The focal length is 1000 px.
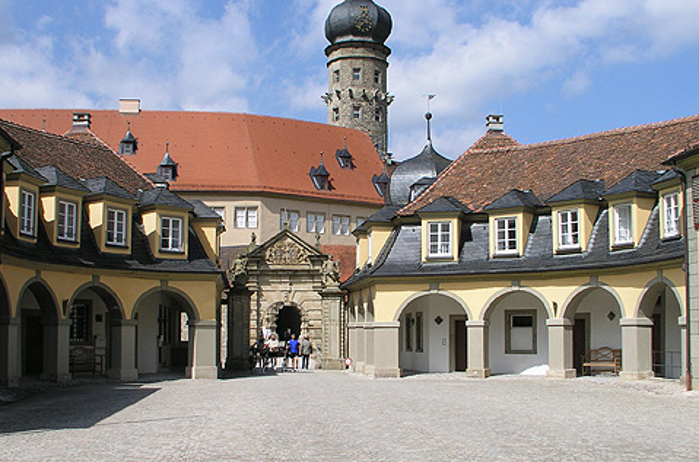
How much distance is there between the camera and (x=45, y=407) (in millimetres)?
19264

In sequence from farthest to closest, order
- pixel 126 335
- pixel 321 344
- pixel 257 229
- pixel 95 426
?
pixel 257 229 → pixel 321 344 → pixel 126 335 → pixel 95 426

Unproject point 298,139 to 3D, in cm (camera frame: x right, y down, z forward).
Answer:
(-342, -615, 6672)

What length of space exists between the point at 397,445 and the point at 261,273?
1243 inches

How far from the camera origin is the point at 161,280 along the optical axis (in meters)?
30.7

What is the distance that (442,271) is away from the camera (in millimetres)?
31781

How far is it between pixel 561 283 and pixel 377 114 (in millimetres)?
50417

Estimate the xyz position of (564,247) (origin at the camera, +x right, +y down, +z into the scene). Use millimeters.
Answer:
(6561, 491, 30497)

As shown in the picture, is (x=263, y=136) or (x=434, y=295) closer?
(x=434, y=295)

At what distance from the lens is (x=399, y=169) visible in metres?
42.8

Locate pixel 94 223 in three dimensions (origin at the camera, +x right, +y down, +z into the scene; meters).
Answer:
(-7.61, -0.22, 29.67)

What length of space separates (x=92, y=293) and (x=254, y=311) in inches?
539

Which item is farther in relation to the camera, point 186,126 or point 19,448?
point 186,126

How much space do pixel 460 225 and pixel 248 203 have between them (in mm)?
29315

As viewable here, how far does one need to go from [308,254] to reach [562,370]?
55.8 feet

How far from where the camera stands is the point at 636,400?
827 inches

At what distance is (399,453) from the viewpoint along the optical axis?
12204mm

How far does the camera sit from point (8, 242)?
2442 cm

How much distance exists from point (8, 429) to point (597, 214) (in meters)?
20.3

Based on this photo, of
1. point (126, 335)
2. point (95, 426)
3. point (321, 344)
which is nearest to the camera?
point (95, 426)

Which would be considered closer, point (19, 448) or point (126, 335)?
point (19, 448)

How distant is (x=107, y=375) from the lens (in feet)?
98.3

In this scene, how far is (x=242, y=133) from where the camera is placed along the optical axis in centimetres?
6393
